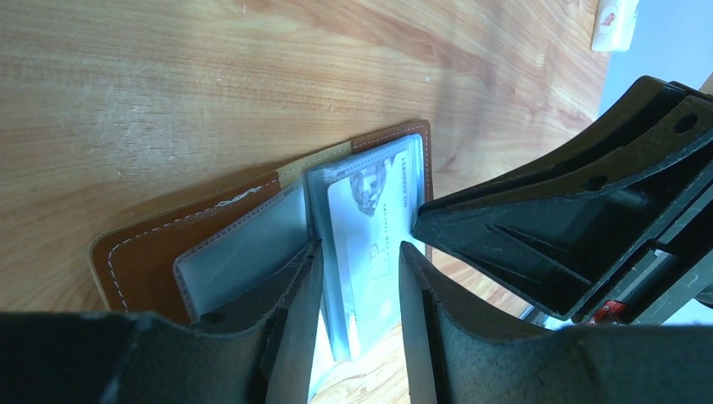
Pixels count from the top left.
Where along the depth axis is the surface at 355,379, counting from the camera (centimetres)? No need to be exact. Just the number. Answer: 20
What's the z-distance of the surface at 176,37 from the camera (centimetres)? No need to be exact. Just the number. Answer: 10
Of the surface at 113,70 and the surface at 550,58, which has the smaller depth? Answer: surface at 113,70
